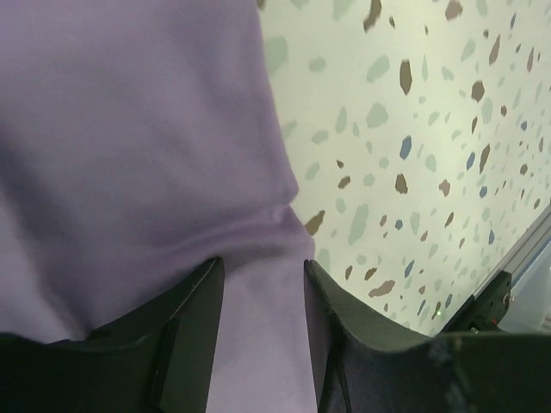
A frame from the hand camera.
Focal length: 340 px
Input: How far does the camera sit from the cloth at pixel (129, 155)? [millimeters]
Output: 121 millimeters
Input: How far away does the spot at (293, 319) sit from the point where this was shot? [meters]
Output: 0.197 meters
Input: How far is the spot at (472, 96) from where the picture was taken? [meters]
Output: 0.262 meters
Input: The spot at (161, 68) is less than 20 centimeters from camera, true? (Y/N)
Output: Y
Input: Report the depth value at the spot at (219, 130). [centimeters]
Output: 13.9 centimeters
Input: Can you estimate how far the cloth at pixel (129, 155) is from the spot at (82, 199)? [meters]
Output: 0.022 meters
